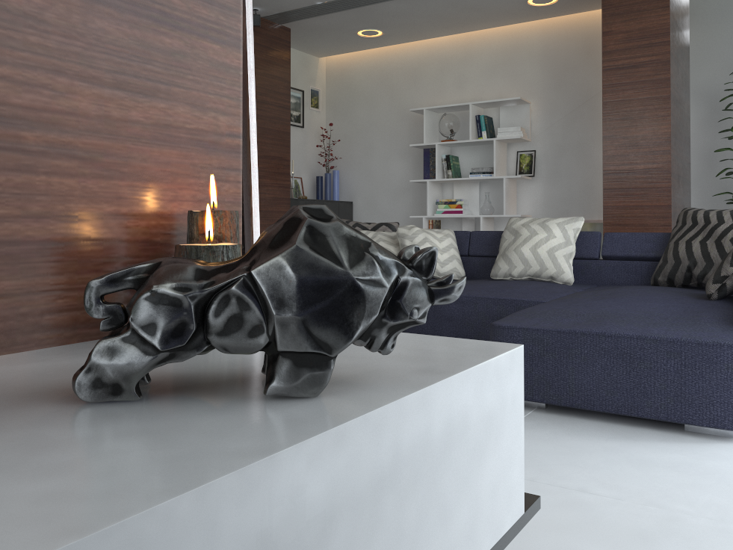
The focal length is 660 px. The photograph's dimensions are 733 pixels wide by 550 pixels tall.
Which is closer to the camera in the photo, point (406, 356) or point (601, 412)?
point (406, 356)

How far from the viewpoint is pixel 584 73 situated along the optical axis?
5866 millimetres

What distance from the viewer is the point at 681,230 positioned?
11.5ft

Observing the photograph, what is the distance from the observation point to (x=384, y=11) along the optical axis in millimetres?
5692

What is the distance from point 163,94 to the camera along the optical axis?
833 mm

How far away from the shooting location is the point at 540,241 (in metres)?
3.79

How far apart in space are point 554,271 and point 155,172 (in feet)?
10.3

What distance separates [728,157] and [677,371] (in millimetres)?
3897

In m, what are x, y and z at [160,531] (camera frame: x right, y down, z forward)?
(-0.10, 0.12, 0.32)

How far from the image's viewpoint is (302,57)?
705cm

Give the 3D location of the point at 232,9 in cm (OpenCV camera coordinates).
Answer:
(-19, -38, 93)

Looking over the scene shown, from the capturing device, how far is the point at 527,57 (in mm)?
6139

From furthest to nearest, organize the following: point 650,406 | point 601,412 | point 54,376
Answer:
1. point 601,412
2. point 650,406
3. point 54,376

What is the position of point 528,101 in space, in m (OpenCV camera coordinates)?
(1.52, -1.63, 6.08)

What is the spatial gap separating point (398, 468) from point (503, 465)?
227 millimetres

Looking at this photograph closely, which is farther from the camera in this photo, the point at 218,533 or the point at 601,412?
the point at 601,412

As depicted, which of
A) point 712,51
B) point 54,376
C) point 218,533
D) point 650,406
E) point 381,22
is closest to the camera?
point 218,533

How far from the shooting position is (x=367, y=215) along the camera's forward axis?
722cm

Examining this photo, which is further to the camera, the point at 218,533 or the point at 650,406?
the point at 650,406

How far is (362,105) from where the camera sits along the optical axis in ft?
23.5

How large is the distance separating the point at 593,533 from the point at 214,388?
1.15 m

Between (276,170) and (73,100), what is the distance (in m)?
5.47

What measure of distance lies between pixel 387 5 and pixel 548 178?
7.12ft
